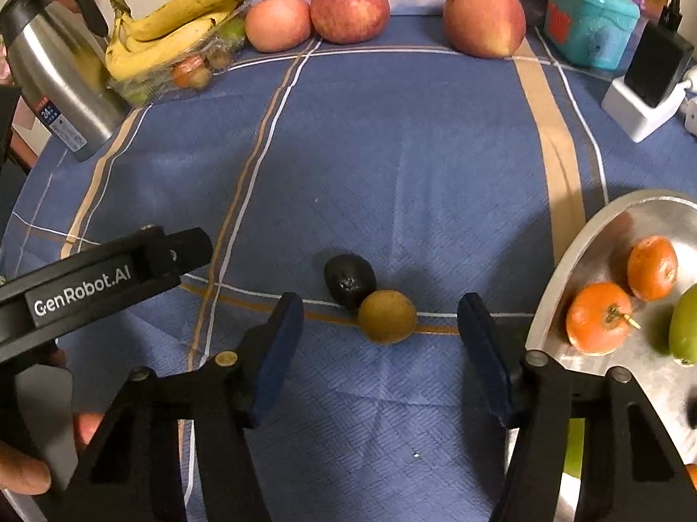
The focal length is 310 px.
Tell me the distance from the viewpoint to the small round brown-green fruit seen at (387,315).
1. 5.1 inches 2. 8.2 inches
1. 5.1 inches
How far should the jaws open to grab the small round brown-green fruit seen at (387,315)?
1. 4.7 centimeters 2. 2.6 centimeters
2. 2.6 centimeters
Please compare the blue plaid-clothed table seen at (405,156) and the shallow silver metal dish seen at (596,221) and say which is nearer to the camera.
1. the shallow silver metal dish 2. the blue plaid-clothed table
1. the shallow silver metal dish
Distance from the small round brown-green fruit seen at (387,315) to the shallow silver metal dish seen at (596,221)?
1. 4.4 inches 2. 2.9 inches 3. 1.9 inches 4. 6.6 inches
1. 4.4 inches
